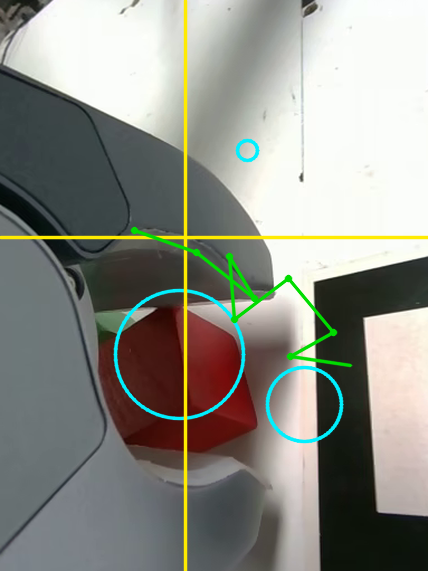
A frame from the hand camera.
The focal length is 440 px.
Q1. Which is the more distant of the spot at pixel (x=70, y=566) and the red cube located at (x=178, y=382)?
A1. the red cube located at (x=178, y=382)

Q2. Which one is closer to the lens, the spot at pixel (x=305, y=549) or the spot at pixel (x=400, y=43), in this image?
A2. the spot at pixel (x=305, y=549)

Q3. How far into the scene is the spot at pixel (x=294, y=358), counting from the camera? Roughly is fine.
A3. 16 centimeters

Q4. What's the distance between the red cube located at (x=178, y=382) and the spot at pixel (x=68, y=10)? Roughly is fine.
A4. 53 centimeters

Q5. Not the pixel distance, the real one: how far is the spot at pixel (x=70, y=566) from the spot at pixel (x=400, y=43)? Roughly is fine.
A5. 22 centimeters

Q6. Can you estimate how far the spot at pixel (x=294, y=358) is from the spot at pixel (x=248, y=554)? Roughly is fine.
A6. 7 centimeters

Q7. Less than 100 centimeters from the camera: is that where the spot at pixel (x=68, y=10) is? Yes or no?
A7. yes

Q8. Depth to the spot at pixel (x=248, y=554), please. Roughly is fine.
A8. 14 centimeters

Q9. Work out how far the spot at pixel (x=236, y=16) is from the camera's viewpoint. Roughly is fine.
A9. 28 centimeters

